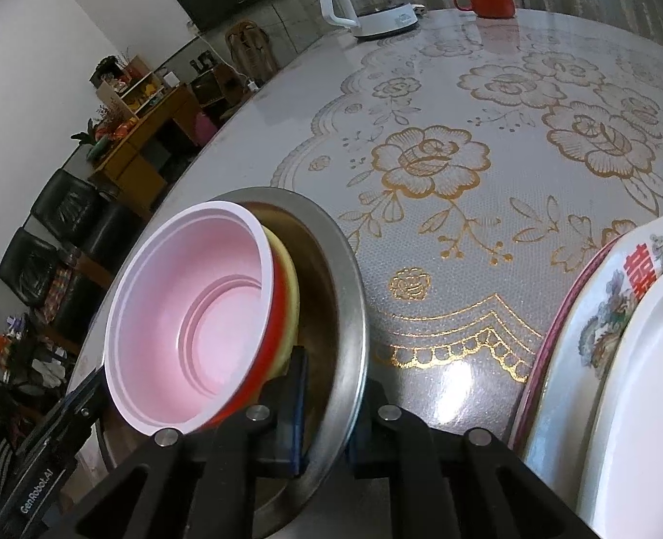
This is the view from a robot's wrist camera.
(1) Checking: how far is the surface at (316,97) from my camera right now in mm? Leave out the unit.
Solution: 334
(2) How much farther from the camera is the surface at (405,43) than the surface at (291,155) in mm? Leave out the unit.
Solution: 86
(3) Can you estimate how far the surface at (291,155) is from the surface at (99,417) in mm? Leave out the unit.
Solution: 268
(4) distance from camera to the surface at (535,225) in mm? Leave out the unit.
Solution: 138
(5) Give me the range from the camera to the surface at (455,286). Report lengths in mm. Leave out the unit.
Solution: 141
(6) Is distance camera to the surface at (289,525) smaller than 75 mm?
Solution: nope
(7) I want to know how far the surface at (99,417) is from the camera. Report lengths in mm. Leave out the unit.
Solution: 117
